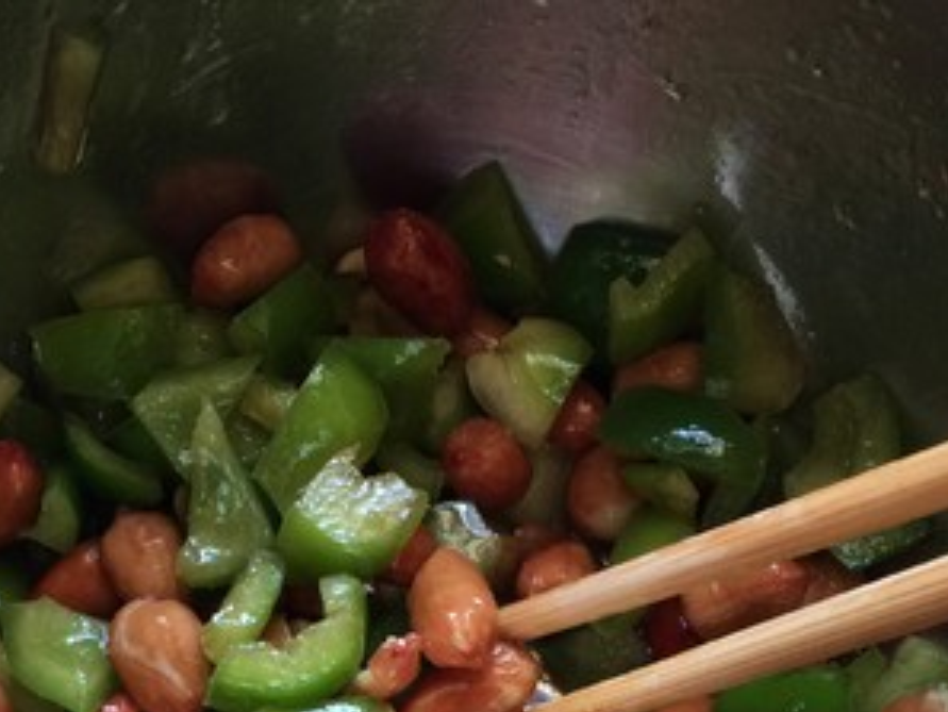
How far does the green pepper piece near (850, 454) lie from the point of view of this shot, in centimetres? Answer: 36.4 centimetres.
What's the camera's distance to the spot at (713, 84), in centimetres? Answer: 36.0 centimetres.
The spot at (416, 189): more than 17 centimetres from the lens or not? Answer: Yep.
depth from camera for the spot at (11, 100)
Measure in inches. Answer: 13.6 inches.
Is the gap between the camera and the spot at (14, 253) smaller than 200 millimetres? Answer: Nope.
